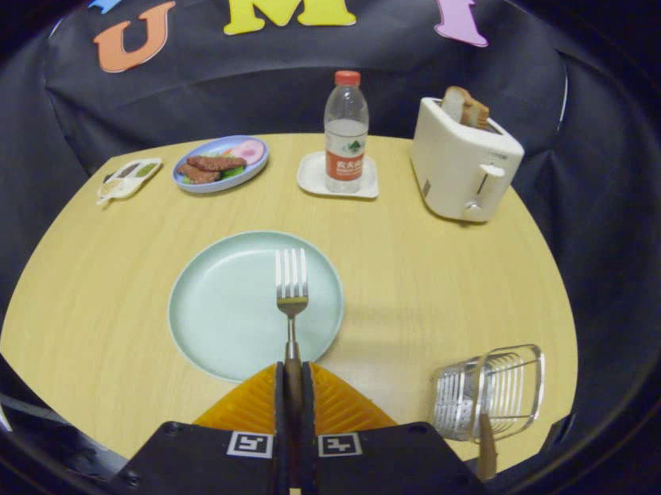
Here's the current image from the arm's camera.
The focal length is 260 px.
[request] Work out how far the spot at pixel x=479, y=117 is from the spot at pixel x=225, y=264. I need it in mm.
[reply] About 454 mm.
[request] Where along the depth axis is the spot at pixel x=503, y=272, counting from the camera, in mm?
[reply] About 323 mm.
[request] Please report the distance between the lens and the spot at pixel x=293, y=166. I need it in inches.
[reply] About 19.3 in.
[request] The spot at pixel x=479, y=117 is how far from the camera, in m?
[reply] About 0.291 m.
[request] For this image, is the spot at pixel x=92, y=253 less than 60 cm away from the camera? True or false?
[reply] True.
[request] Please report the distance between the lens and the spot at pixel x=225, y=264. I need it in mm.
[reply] About 320 mm.
